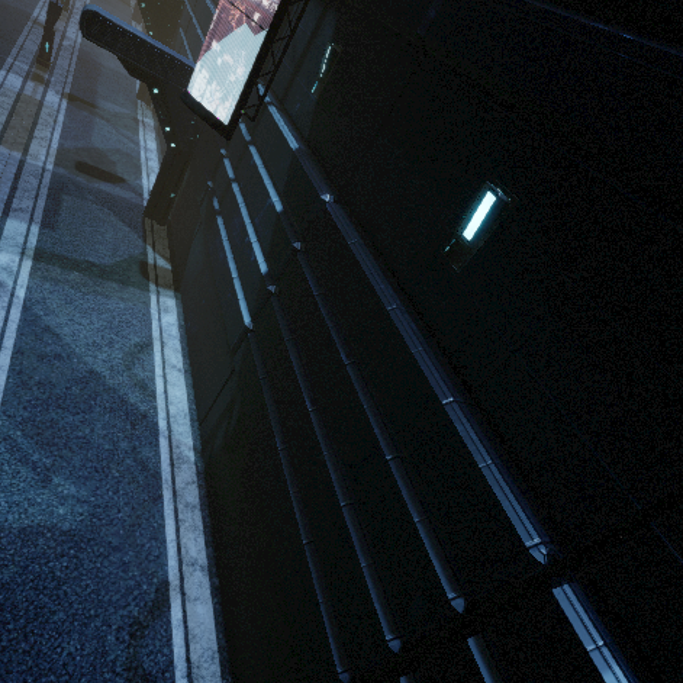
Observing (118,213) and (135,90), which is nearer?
(118,213)

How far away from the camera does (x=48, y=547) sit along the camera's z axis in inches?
273

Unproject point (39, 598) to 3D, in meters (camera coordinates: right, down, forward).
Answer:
(-4.34, 3.71, 6.38)

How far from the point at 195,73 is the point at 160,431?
33.5ft

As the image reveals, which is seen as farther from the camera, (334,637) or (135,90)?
(135,90)

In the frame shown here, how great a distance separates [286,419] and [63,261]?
8.77 m

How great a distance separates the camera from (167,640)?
6.84m

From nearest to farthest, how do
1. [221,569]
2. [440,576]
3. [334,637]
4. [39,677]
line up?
[440,576], [334,637], [39,677], [221,569]

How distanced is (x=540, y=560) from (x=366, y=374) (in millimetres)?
3021

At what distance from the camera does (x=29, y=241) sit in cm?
1193

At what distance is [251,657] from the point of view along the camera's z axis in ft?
21.6

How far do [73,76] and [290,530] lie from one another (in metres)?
24.2

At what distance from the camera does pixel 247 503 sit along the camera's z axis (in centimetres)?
774

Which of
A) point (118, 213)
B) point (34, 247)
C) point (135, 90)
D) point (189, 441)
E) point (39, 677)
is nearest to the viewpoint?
point (39, 677)

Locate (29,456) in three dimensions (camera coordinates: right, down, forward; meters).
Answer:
(-5.39, 2.00, 7.83)

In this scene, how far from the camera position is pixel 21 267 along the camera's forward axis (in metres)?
11.1

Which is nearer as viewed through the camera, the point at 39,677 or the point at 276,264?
the point at 39,677

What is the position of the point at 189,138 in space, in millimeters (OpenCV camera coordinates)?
(-4673, -6155, 14650)

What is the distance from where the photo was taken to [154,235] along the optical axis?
50.7 ft

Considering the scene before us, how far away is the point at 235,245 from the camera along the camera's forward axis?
10.3m

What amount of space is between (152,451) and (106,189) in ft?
35.3

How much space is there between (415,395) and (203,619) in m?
5.62

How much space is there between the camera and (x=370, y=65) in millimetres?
7725
